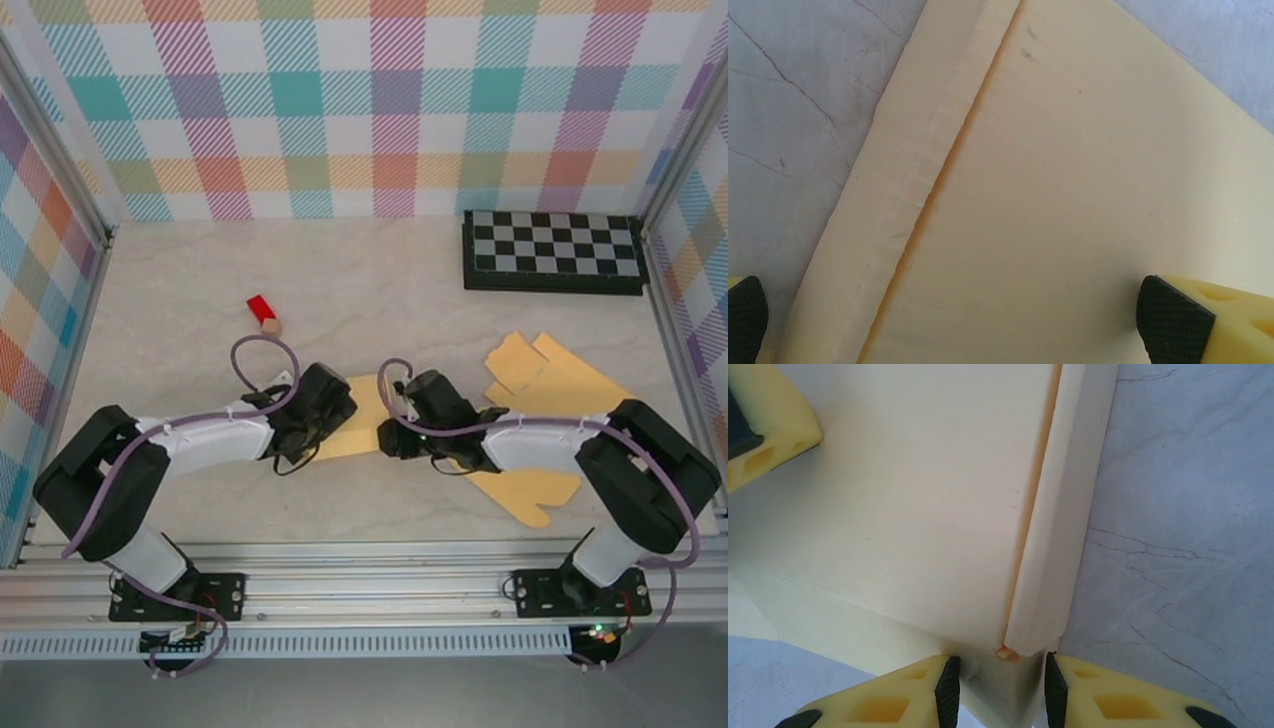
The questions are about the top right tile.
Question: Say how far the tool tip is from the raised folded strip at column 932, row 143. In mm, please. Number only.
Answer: 43

